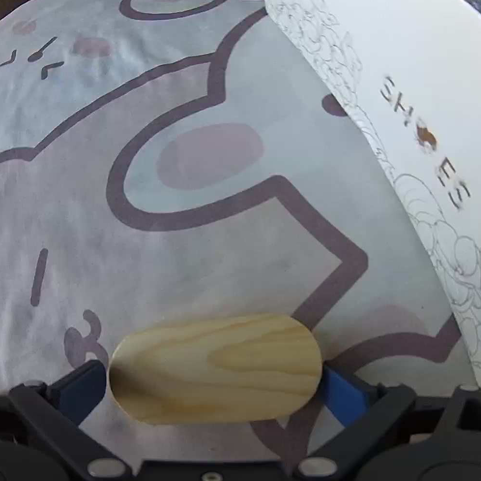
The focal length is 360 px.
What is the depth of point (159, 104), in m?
0.21
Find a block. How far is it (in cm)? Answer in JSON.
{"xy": [215, 373], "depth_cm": 12.2}
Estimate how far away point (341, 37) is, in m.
0.14
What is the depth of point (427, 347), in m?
0.15
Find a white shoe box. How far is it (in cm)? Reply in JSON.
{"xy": [463, 100], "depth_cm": 8.6}
